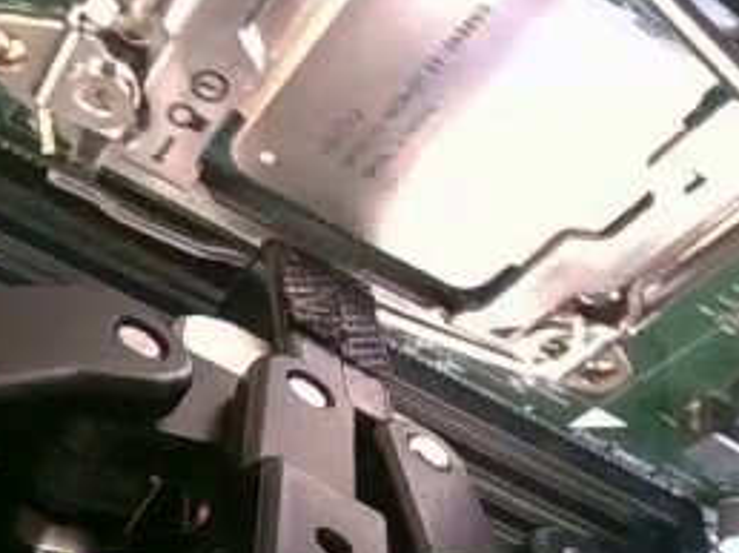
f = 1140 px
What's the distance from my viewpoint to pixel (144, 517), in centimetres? 11.0 cm.
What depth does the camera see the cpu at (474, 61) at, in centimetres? 12.3 cm.
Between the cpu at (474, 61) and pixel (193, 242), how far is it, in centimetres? 5.4 cm.
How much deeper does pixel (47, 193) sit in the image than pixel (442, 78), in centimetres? 2.6 cm.
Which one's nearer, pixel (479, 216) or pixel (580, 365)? Pixel (479, 216).
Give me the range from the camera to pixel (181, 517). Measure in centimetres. 10.9 cm.
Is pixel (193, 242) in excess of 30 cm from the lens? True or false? False.
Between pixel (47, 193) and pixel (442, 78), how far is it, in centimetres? 5.8 cm.
